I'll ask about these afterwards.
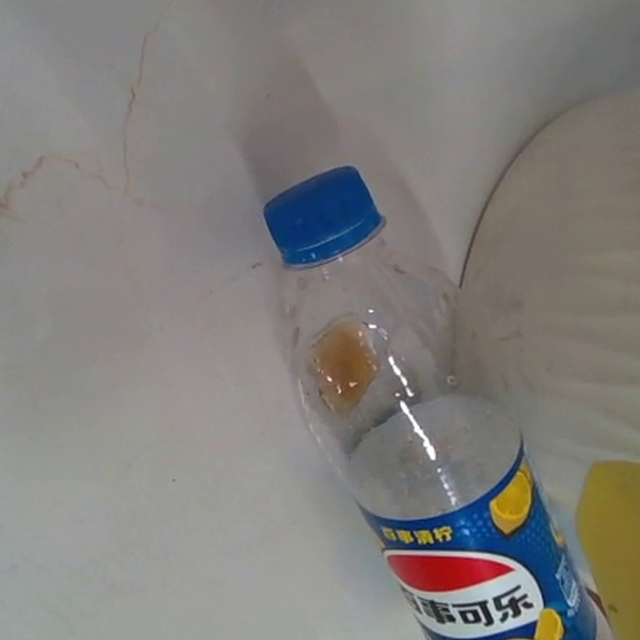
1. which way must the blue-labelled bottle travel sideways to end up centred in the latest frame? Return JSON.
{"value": "left"}
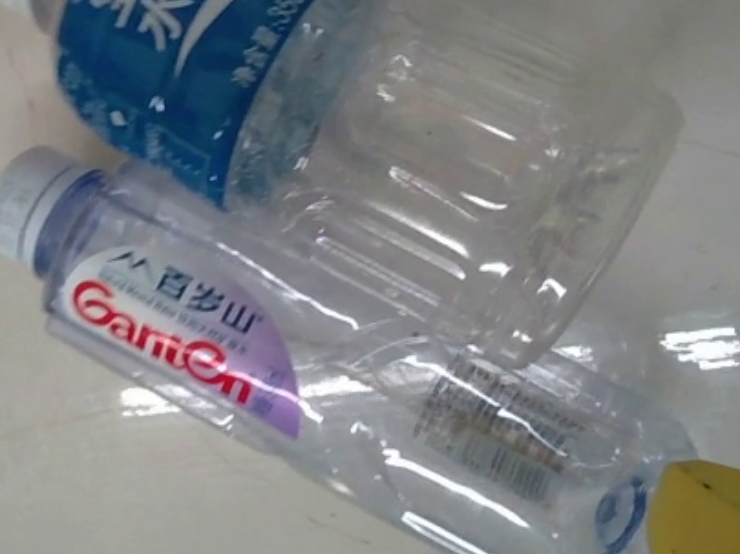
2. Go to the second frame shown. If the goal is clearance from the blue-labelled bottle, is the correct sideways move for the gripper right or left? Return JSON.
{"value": "right"}
